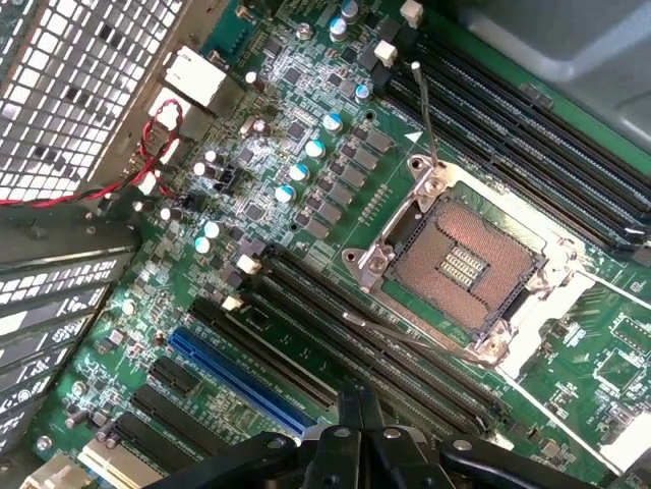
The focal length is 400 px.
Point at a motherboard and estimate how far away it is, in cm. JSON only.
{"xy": [336, 249], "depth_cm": 20.5}
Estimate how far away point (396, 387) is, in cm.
20.4
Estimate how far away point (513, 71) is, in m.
0.19
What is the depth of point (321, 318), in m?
0.21
